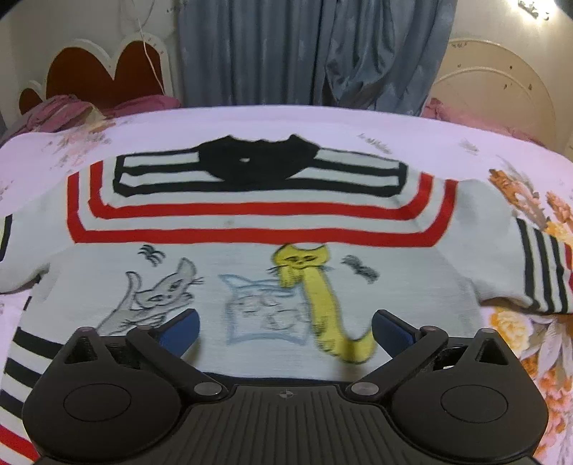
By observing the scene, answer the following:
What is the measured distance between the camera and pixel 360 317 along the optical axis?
192 mm

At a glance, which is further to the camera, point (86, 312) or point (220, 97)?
point (220, 97)

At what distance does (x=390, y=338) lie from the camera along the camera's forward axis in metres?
0.12

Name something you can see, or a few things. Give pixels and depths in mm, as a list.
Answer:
- sweater (251, 229): 250 mm
- blue curtain (287, 50): 1118 mm

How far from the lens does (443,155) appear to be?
1.222 feet

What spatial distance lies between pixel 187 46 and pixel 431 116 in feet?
4.62

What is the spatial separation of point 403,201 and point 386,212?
0.104 feet

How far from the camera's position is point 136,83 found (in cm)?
116.9

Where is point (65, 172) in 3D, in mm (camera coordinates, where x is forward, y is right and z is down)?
(315, -367, -125)

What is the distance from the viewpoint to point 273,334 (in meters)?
0.18

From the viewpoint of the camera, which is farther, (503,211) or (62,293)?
(503,211)

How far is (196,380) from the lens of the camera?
65mm

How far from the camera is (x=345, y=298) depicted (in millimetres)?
203

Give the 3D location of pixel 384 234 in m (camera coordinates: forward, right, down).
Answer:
(0.248, 0.093, -0.014)

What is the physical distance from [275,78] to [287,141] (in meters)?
1.18

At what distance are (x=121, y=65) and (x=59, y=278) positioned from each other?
5.228 feet

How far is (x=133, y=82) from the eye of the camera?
3.791ft
